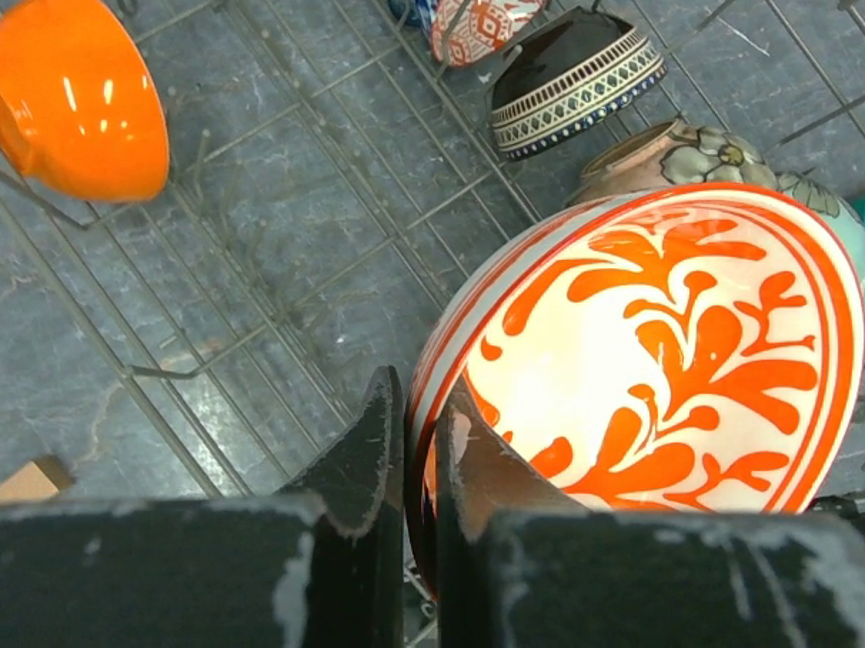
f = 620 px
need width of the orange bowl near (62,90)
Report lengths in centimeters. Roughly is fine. 9 centimeters
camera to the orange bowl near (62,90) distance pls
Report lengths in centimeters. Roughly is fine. 29 centimeters
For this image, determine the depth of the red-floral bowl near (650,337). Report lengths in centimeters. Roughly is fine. 17 centimeters
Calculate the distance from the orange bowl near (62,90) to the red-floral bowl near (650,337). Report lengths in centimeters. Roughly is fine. 29 centimeters
